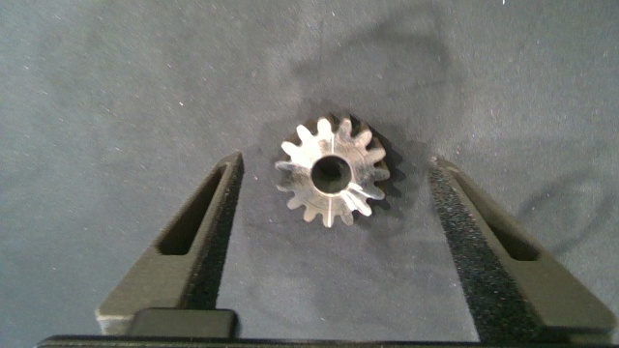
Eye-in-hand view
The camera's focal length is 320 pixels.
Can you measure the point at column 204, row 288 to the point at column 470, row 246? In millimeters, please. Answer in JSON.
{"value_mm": 73}

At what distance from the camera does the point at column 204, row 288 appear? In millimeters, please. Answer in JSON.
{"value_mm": 77}

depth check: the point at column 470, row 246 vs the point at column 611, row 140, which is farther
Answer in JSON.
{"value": "point at column 611, row 140"}

